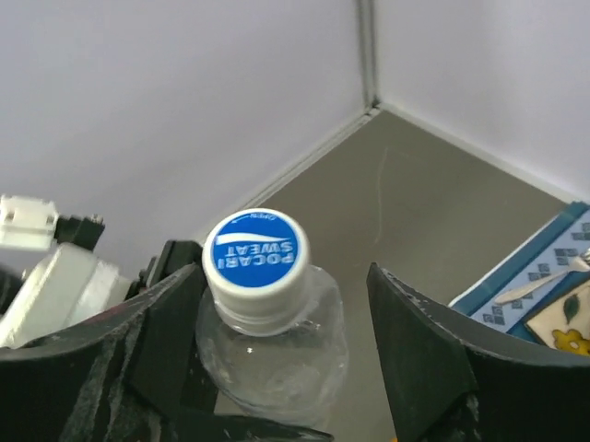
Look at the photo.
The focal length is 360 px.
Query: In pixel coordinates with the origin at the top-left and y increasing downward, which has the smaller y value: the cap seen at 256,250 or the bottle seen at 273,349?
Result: The cap
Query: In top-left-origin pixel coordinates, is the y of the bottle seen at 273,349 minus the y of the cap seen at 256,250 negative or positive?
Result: Positive
